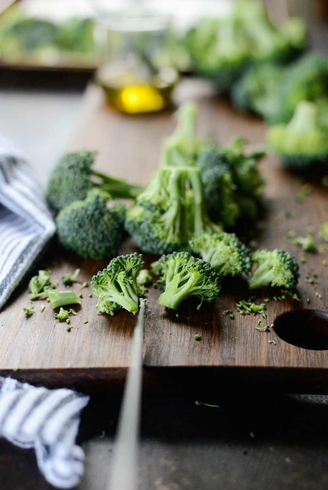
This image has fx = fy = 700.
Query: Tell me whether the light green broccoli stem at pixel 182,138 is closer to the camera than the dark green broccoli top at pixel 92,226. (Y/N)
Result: N
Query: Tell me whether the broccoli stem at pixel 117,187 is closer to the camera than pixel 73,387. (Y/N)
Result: N
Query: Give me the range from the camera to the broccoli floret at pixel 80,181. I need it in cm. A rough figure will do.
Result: 59 centimeters or so.
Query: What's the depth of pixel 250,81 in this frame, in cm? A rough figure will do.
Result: It's roughly 85 centimeters from the lens.
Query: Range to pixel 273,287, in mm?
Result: About 534 millimeters.
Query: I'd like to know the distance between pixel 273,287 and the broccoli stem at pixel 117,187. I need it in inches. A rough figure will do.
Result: About 7 inches apart.
